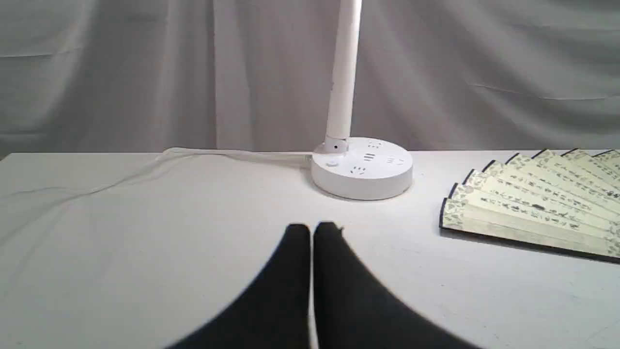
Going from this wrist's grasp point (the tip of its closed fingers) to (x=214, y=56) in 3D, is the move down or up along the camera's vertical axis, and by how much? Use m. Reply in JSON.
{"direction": "up", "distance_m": 0.314}

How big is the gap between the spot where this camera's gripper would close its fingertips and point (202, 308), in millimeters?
307

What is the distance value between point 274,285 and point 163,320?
1.114 feet

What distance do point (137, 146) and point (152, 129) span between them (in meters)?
0.08

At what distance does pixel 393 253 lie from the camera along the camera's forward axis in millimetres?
466

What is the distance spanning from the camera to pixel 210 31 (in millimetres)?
1334

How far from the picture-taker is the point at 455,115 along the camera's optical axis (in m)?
1.56

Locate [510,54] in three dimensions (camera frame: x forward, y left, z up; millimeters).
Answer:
(1495, -699, 323)

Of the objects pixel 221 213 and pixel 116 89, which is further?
pixel 116 89

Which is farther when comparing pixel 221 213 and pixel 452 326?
pixel 221 213

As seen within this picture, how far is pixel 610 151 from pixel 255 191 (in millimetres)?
569

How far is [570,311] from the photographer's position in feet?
1.28

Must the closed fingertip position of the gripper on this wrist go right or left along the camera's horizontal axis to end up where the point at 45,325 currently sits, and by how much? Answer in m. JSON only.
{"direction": "left", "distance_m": 0.222}

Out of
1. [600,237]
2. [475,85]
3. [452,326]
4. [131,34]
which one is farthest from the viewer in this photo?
[475,85]

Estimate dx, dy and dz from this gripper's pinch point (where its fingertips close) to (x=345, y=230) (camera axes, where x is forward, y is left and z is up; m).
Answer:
(0.384, -0.045, -0.065)

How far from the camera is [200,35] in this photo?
1337 mm

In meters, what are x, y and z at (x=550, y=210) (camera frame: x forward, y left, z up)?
(0.544, -0.304, -0.076)

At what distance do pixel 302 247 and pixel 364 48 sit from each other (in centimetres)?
143.1

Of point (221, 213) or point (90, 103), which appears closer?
point (221, 213)

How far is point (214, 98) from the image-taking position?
139.7cm

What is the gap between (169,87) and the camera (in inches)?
54.48

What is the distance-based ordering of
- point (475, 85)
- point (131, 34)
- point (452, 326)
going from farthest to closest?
1. point (475, 85)
2. point (131, 34)
3. point (452, 326)

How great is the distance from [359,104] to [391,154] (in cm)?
90.8

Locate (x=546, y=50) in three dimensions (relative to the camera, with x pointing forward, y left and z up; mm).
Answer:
(1497, -820, 334)

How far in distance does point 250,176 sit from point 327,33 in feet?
2.74

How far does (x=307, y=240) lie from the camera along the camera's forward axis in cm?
10.5

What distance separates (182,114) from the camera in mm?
1411
